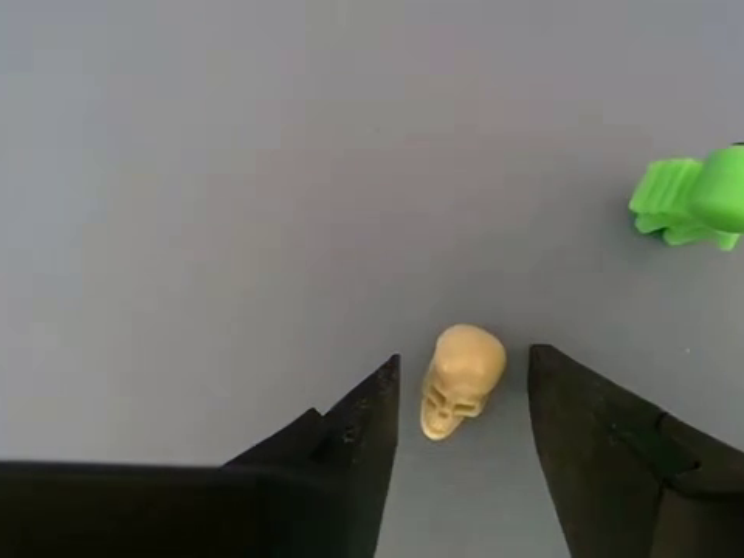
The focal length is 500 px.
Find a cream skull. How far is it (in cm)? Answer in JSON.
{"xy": [462, 380], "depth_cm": 9.8}
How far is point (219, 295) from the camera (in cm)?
11.2
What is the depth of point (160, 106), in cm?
11.3
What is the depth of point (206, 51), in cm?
11.1
